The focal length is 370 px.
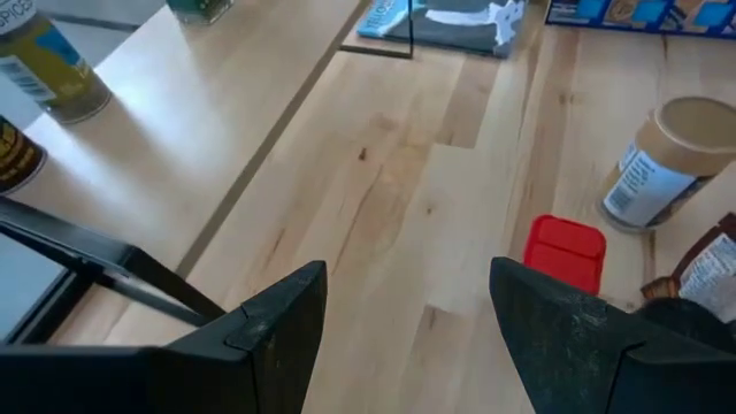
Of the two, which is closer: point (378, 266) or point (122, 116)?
point (122, 116)

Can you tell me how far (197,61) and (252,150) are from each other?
4.85 inches

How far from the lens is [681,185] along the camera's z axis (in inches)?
10.43

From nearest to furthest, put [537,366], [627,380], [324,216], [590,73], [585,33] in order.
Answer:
[627,380]
[537,366]
[324,216]
[590,73]
[585,33]

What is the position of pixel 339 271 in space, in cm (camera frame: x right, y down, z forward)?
(-2.8, 5.6, 34.5)

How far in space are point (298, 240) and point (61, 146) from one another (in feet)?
0.650

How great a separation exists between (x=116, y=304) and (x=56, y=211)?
0.158 meters

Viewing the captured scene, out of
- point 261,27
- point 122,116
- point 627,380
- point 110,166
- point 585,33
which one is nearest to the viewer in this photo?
point 627,380

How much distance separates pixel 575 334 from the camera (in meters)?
0.066

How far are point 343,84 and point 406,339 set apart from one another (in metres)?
0.335

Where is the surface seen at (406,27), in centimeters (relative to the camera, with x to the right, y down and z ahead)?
(5.1, -26.2, 52.9)

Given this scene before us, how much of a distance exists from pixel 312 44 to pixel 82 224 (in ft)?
0.671

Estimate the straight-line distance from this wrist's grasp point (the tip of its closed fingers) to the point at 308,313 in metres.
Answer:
0.033

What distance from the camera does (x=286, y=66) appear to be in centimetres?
28.5

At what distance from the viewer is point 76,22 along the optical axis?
2270 mm

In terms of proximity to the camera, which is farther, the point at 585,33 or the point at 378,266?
the point at 585,33

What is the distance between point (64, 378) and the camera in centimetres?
3.6

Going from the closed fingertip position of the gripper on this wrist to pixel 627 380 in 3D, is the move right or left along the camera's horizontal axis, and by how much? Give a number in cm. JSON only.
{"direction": "right", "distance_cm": 2.8}

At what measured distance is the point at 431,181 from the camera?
0.388 metres

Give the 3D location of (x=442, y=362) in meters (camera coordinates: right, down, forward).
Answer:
(0.056, 0.119, 0.292)

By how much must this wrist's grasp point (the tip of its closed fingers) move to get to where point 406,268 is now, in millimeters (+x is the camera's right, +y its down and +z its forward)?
(23, 33, 229)

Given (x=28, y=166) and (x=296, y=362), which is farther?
(x=28, y=166)

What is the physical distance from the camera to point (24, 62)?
24.2 centimetres

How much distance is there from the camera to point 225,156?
0.786ft

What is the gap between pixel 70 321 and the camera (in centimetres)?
35.1

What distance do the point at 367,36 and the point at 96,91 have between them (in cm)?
36.8

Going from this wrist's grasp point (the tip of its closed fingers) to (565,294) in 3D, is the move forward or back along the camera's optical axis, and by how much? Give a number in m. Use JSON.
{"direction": "back", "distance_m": 0.032}
